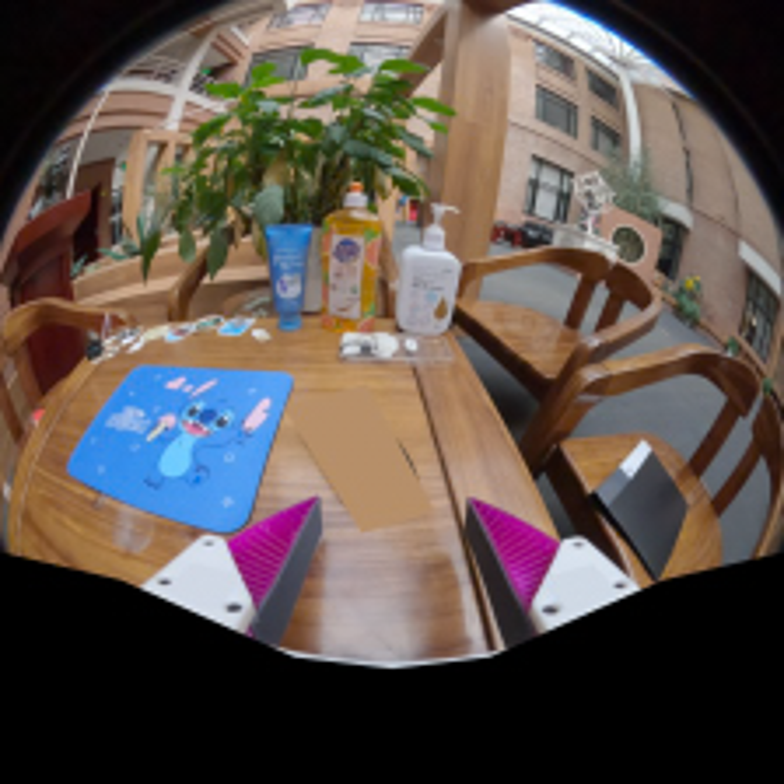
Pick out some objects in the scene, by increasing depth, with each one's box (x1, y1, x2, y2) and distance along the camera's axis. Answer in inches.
- small white plastic object: [140, 536, 256, 634], 2.8 in
- small white plastic object: [528, 536, 640, 634], 2.8 in
- blue mouse pad: [66, 368, 294, 532], 9.4 in
- brown cardboard sheet: [290, 388, 430, 532], 11.2 in
- yellow dish soap bottle: [322, 182, 382, 332], 14.4 in
- blue squeeze tube: [266, 224, 312, 332], 14.7 in
- white pump bottle: [396, 203, 462, 336], 16.0 in
- sticker: [144, 326, 168, 343], 16.1 in
- sticker: [164, 322, 192, 343], 16.2 in
- sticker: [217, 318, 256, 336], 17.4 in
- wooden chair: [455, 245, 662, 402], 34.1 in

